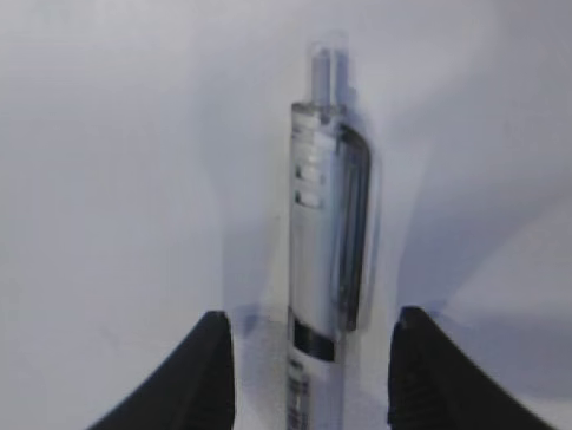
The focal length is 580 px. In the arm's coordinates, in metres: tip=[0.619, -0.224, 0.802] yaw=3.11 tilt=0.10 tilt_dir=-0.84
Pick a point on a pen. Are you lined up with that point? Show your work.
Pen: at (323, 286)
Spot straight below the gripper: (308, 325)
Gap right in the picture ~ 0.003 m
Gap up in the picture ~ 0.010 m
Picture right, in the arm's axes = (cos(yaw), sin(yaw)) = (cos(3.11), sin(3.11)) = (-1.000, 0.032)
Picture up, in the arm's axes = (-sin(yaw), cos(yaw)) = (-0.032, -1.000)
Move = gap right * picture right + gap up * picture up = 0.003 * (-1.000, 0.032) + 0.010 * (-0.032, -1.000) = (-0.003, -0.010) m
New position = tip + move = (0.619, -0.224) + (-0.003, -0.010) = (0.616, -0.234) m
Distance to move = sqrt((-0.003)**2 + (-0.010)**2) = 0.010 m
Lined up (within 0.02 m)? 0.010 < 0.02, so yes
